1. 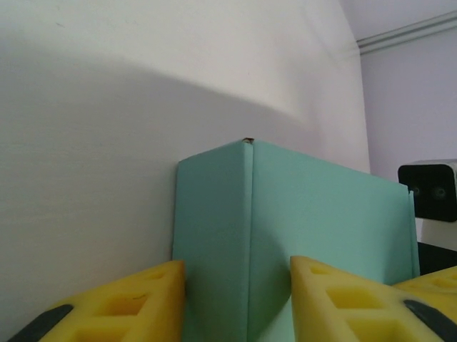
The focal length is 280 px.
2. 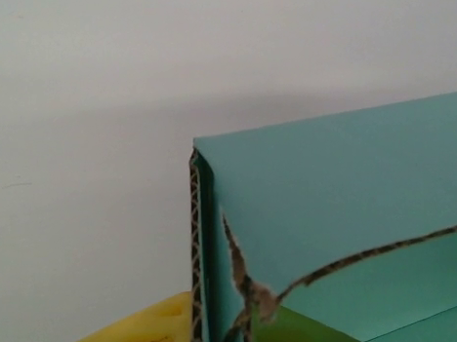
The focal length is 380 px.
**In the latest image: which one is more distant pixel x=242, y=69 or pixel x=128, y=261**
Pixel x=242, y=69 is the farther one.

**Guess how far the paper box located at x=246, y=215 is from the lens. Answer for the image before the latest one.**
It's 8.1 centimetres away.

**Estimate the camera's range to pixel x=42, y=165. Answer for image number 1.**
Pixel x=42, y=165 sits about 7.4 centimetres away.

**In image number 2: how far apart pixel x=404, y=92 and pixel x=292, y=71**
Roughly 10.9 centimetres.

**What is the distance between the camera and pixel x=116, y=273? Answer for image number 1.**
It's 8.9 centimetres away.

